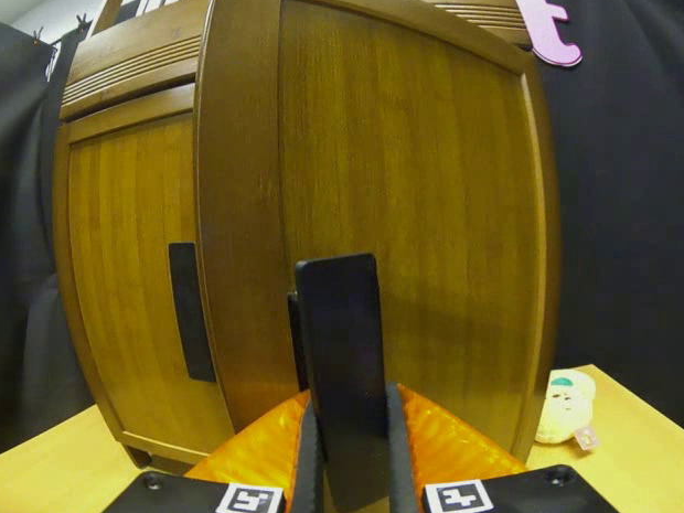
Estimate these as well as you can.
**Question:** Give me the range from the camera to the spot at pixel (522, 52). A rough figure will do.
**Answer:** 24 cm.

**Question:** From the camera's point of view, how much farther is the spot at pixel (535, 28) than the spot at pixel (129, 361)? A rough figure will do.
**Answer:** 27 cm.

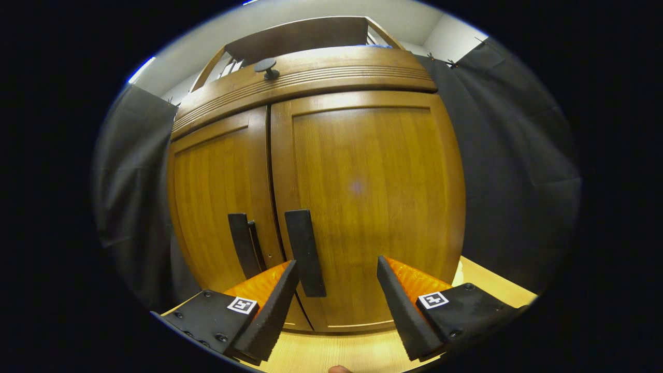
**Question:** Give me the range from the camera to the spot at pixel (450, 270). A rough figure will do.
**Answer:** 20 cm.

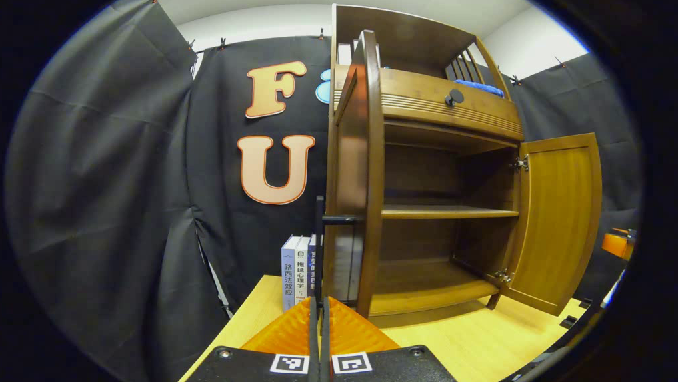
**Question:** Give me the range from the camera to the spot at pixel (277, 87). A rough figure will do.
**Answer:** 81 cm.

